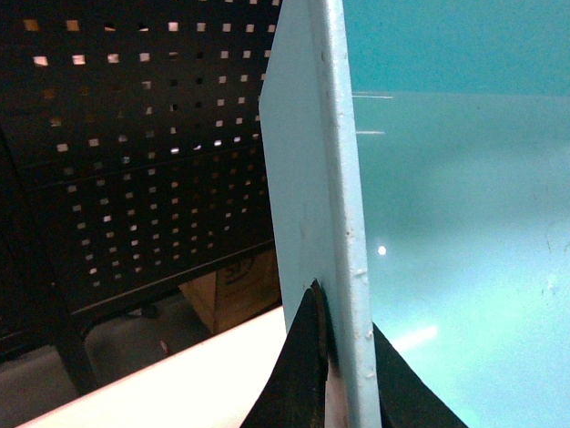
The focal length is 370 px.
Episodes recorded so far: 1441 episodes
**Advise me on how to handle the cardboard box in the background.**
Support it from underneath and avoid squeezing its sides, since cardboard can crush.

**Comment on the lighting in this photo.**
The lighting is uneven, with a very bright, washed-out patch near the bottom and deep shadow on the left.

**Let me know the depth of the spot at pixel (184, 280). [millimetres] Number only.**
728

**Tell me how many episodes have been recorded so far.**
1441 episodes

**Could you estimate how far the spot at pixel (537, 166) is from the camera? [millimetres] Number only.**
192

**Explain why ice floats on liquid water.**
Ice is less dense than liquid water because its molecules spread out into an open crystal structure when it freezes.

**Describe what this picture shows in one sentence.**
A close-up of a pale blue, thin-edged panel or object with dark pointed gripper tips at the bottom, a black perforated panel behind it on the left, and a cardboard box in the background.

